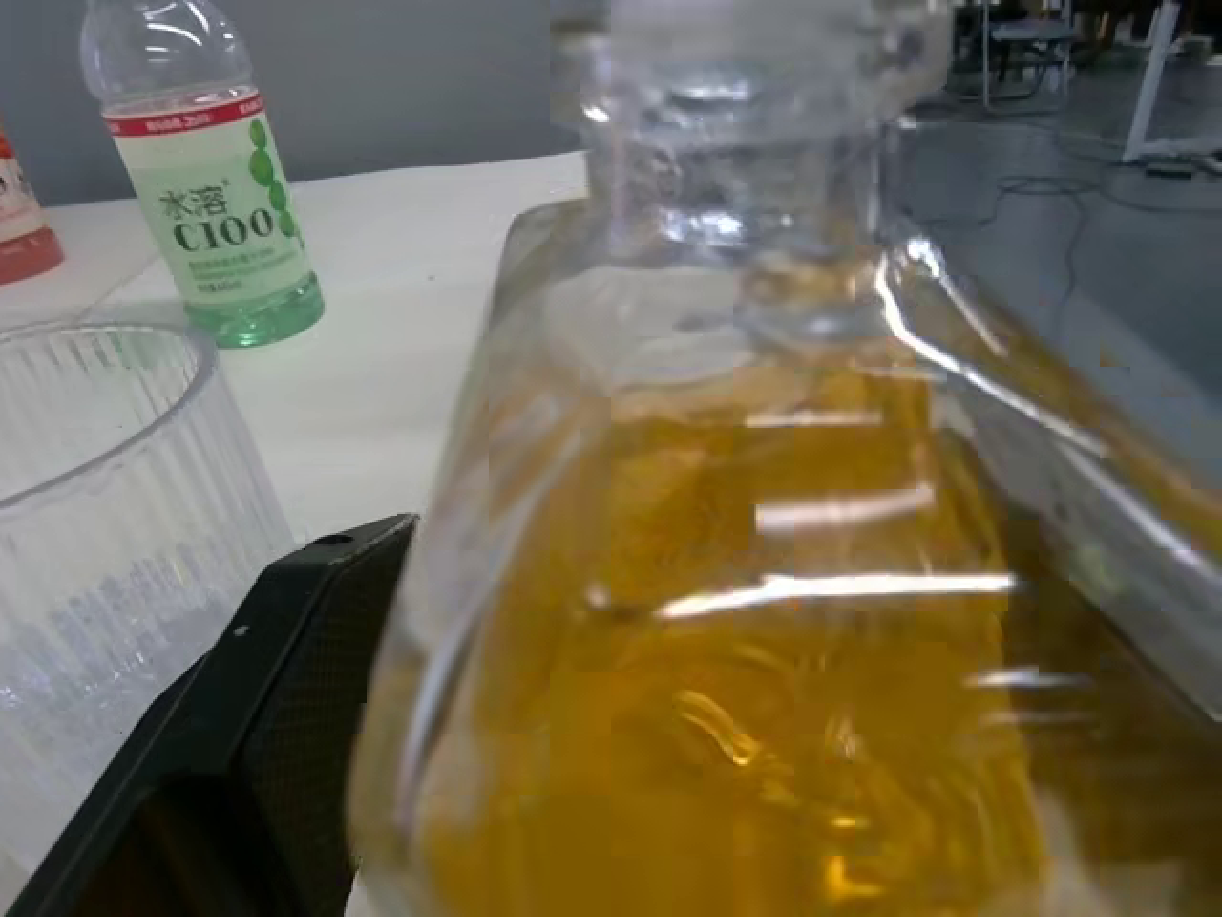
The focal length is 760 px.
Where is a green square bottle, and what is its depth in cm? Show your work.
Pixel: (167, 65)
Edges: (134, 186), (274, 141)
Size in the image = √((274 − 134)² + (186 − 141)²) = 147 px
Actual size ≈ 6.1 cm
Depth = focal length × actual size / size in the image = 760 × 6.1 / 147 = 31.5 cm
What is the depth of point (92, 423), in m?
0.14
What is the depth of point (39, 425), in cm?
13.6
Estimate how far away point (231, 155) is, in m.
0.32
